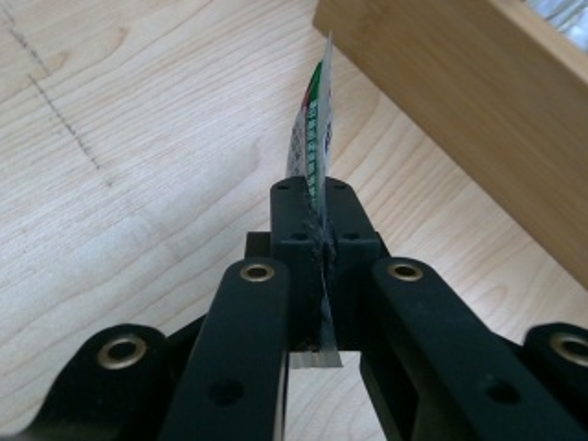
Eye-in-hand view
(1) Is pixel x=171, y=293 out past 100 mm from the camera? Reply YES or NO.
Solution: YES
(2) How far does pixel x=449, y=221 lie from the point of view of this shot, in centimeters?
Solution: The depth is 20.2 cm.
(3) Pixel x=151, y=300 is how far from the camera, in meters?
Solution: I'd say 0.161 m.
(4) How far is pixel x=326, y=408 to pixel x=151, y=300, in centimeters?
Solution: Best guess: 8.3 cm.
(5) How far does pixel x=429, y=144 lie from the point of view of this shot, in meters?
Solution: The depth is 0.217 m.
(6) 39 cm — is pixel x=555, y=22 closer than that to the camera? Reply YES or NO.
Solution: YES
